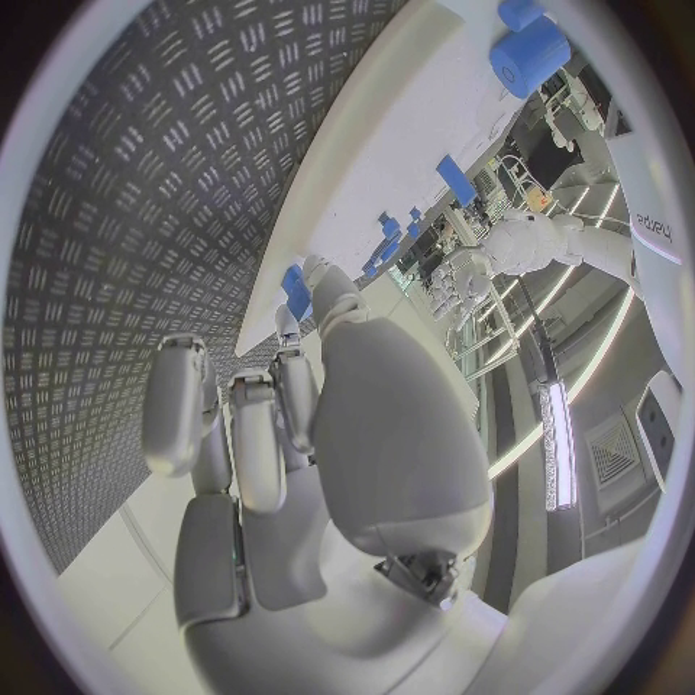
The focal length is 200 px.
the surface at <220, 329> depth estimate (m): 0.12
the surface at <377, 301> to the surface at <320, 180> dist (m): 1.45
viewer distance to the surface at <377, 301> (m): 1.47
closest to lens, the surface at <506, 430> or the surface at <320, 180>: surface at <320, 180>
